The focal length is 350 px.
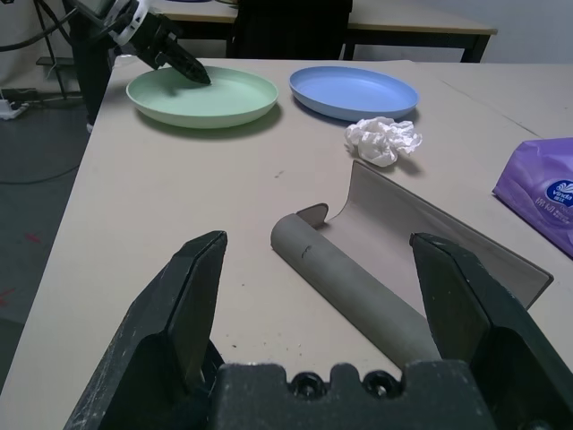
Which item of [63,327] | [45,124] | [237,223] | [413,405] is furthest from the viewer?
[45,124]

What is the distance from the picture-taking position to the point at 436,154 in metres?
0.430

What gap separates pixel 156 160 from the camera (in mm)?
353

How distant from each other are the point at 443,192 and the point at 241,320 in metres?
0.253

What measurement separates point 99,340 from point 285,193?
0.191 meters

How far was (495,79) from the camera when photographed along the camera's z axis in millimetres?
737

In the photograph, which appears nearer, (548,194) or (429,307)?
(429,307)

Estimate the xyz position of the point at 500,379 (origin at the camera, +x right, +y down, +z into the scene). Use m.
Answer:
(0.048, 0.037, 0.078)

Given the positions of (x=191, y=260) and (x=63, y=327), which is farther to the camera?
(x=63, y=327)

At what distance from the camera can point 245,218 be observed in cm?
29.8

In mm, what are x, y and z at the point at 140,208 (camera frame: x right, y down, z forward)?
(-118, -4, 293)

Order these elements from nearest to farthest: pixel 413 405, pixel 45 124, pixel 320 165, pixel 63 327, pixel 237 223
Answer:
pixel 413 405 < pixel 63 327 < pixel 237 223 < pixel 320 165 < pixel 45 124

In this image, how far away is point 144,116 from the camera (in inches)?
16.83

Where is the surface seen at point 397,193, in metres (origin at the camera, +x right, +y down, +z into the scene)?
(0.087, -0.014, 0.270)

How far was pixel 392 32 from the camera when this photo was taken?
1180mm

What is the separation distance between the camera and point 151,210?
0.956 ft

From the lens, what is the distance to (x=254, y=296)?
234 mm

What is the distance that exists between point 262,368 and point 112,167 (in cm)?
32.1

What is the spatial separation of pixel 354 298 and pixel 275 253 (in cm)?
7.2

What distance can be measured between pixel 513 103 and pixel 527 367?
68.7cm

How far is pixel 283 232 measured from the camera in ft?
0.849

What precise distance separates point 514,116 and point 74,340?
2.135ft

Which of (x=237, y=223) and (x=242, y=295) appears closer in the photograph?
(x=242, y=295)
